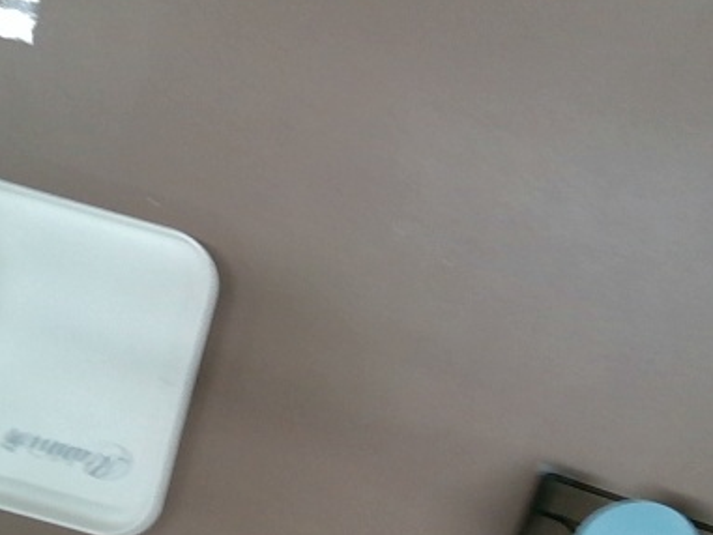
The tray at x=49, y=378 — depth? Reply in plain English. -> The depth is 48.8 cm.
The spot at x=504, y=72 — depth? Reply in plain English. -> The depth is 48.3 cm.
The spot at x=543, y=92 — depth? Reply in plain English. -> The depth is 48.4 cm.
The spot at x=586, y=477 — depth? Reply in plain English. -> The depth is 50.5 cm.
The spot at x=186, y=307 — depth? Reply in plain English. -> The depth is 48.6 cm.
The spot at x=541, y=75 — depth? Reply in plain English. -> The depth is 48.3 cm.
